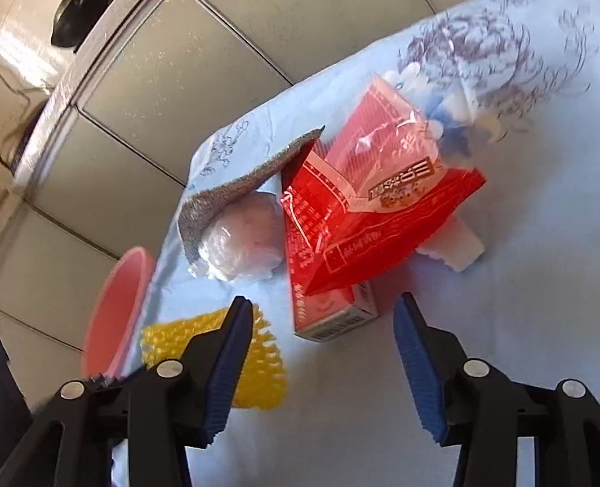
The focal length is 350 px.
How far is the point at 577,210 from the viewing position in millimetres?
119

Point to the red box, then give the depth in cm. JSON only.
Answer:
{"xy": [336, 321], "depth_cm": 16.9}

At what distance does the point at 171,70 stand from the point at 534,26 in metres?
0.729

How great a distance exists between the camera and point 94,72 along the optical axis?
63.1 centimetres

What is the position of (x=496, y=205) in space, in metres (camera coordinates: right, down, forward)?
(0.097, -0.018, 0.152)

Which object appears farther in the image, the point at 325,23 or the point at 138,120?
the point at 138,120

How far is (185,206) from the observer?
7.57 inches

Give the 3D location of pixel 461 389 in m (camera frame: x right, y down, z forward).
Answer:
(0.038, 0.036, 0.072)

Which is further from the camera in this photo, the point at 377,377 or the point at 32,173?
the point at 32,173

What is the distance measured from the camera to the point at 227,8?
602mm

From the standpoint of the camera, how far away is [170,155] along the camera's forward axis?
83.1 centimetres

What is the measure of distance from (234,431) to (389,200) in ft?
0.574

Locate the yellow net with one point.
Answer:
[265, 377]

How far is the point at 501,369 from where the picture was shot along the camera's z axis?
0.118 m

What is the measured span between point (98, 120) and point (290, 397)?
82.3 centimetres

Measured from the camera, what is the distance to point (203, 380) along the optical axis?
0.079m

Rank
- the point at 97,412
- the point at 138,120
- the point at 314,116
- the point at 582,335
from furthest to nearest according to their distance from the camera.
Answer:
the point at 138,120 > the point at 314,116 > the point at 582,335 > the point at 97,412

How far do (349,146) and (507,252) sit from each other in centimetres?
9.4

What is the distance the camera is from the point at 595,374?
3.44 inches
